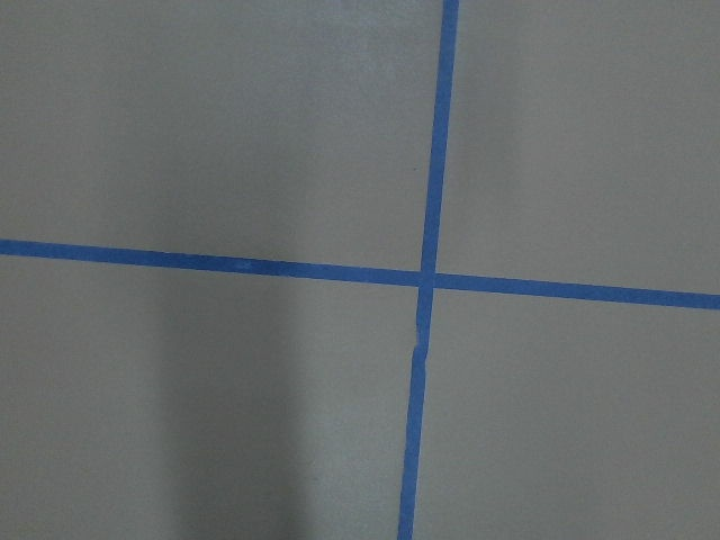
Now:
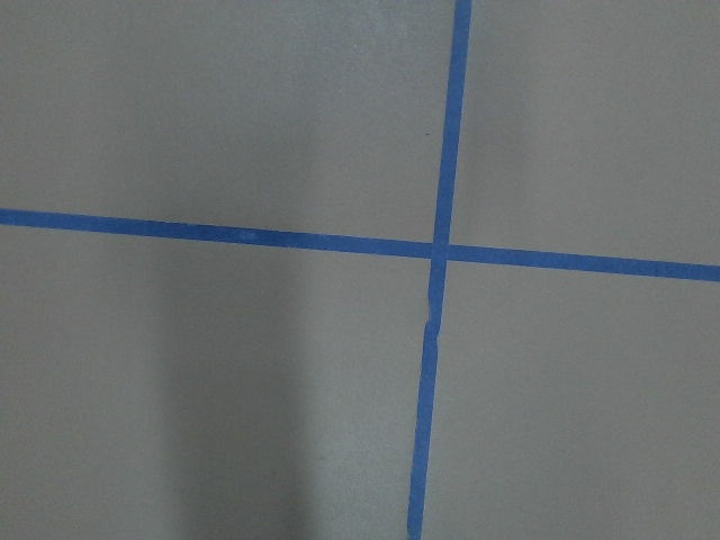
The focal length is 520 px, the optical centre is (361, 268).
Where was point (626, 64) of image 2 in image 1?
[601, 103]
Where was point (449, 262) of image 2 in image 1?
[436, 290]
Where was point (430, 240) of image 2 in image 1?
[417, 268]
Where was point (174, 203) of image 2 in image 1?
[174, 234]
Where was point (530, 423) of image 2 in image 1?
[514, 443]
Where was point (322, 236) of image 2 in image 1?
[314, 266]
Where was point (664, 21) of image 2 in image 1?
[636, 63]
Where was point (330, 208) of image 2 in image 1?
[322, 239]
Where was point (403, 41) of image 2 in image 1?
[391, 81]
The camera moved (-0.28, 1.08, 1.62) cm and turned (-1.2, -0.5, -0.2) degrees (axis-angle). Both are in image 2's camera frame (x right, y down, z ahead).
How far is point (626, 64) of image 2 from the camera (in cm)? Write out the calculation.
Same point in image 1: (601, 103)
Lens distortion: small
Without the rotation = (601, 103) rotated by (1.2, 0.5, 0.2) degrees = (609, 91)
Parallax in y = 91 - 64 = 27 px
Pixels from centre = 91 - 268 = -177 px
Depth = (focal length · move down - pixels from centre · move ahead) / parallax = (520 · 1.08 - (-177) · 1.62) / 27 = (561.6 - (-286.74)) / 27 = 848.34 / 27 = 31.4 cm
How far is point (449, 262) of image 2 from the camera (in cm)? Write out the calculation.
Same point in image 1: (436, 290)
Lens distortion: small
Without the rotation = (436, 290) rotated by (1.2, 0.5, 0.2) degrees = (441, 279)
Parallax in y = 279 - 262 = 17 px
Pixels from centre = 279 - 268 = 11 px
Depth = (focal length · move down - pixels from centre · move ahead) / parallax = (520 · 1.08 - 11 · 1.62) / 17 = (561.6 - 17.82) / 17 = 543.78 / 17 = 32.0 cm
